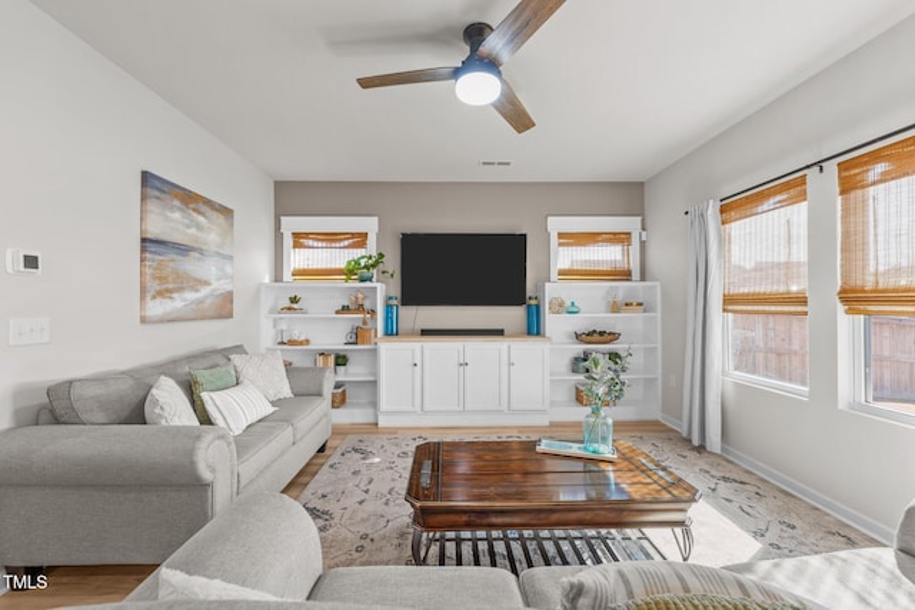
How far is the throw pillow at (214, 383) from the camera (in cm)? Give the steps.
Endpoints: (211, 367), (211, 424)
Actual size ≈ 34.3 cm
Apparent size = 424 - 367 = 57 px
Focal length ≈ 450 px
Distance = focal length * actual size / apparent size = 450 * 34.3 / 57 = 270.8 cm
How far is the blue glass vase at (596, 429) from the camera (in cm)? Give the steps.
Endpoints: (598, 403), (598, 454)
Actual size ≈ 27.3 cm
Apparent size = 454 - 403 = 51 px
Distance = focal length * actual size / apparent size = 450 * 27.3 / 51 = 240.9 cm
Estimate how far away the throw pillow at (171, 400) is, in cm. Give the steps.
Endpoints: (143, 416), (196, 416)
Actual size ≈ 26.0 cm
Apparent size = 196 - 143 = 53 px
Distance = focal length * actual size / apparent size = 450 * 26.0 / 53 = 220.8 cm
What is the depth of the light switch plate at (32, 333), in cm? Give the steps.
Endpoints: (8, 332), (51, 330)
Actual size ≈ 19.4 cm
Apparent size = sqrt((51 - 8)^2 + (332 - 330)^2) = 43 px
Distance = focal length * actual size / apparent size = 450 * 19.4 / 43 = 203.0 cm
